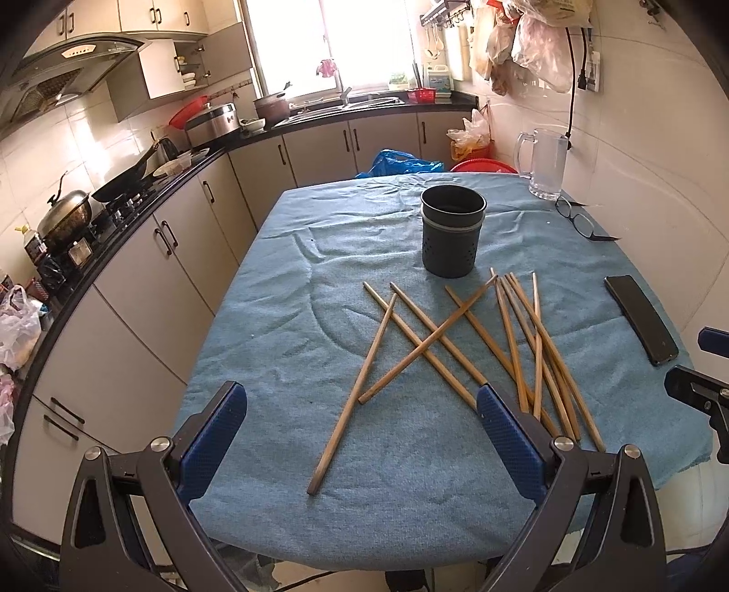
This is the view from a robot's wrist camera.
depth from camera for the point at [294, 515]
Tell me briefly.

Around 180 millimeters.

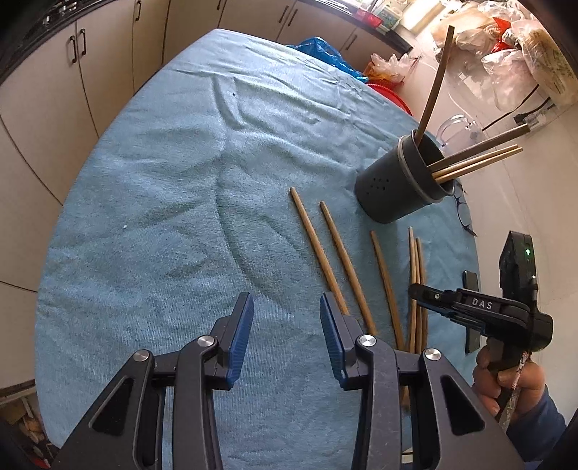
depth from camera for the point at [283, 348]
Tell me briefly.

Around 168 millimeters.

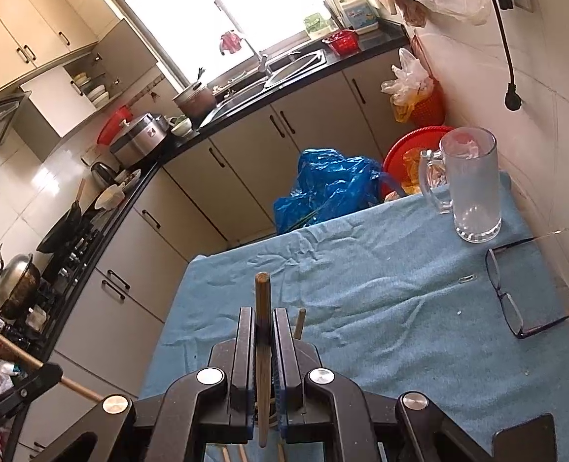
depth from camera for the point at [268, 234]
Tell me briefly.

Around 1876 millimeters.

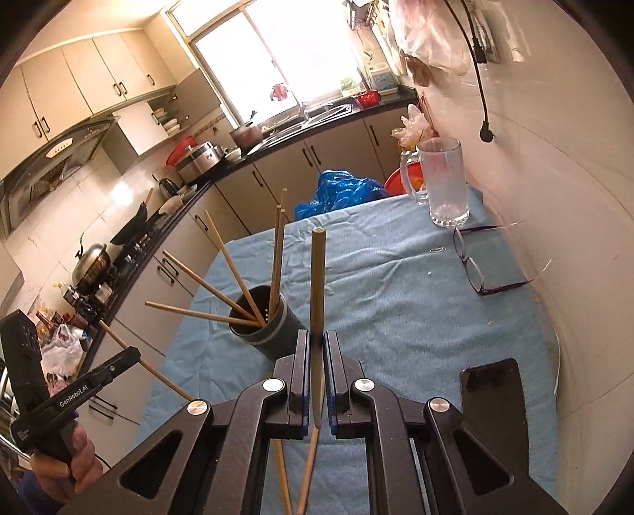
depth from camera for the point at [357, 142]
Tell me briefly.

Around 1219 millimeters.

